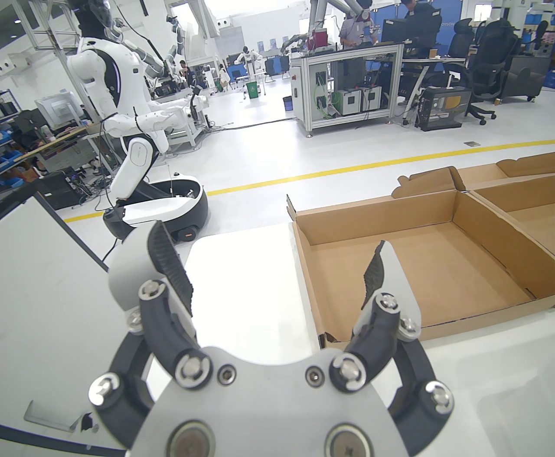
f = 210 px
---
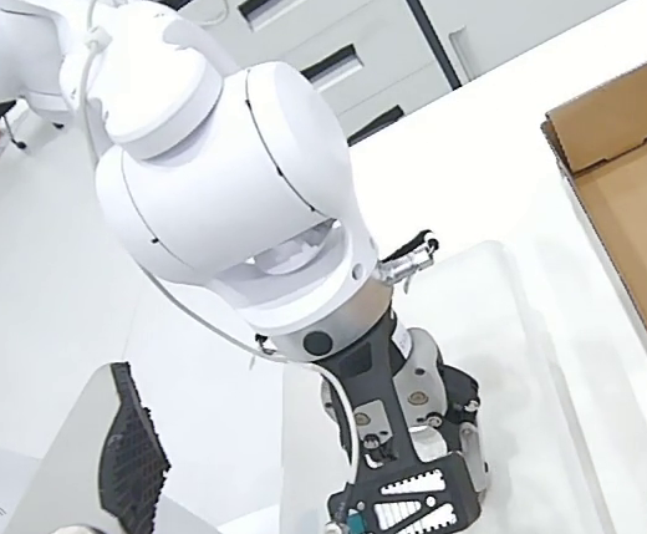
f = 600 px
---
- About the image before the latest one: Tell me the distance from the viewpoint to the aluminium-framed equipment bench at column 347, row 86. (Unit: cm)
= 276
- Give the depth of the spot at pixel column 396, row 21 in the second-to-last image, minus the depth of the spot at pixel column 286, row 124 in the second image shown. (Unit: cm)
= 208
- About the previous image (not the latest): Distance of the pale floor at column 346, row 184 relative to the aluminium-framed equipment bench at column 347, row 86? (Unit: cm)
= 188
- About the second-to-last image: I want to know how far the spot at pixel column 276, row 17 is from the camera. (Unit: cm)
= 449
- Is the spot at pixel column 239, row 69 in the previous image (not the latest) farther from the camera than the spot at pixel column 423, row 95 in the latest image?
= Yes
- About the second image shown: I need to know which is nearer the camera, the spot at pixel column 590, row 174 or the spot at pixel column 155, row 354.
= spot at pixel column 590, row 174
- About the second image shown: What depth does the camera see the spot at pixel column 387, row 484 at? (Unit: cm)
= 27
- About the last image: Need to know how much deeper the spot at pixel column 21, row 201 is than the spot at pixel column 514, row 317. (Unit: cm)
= 360
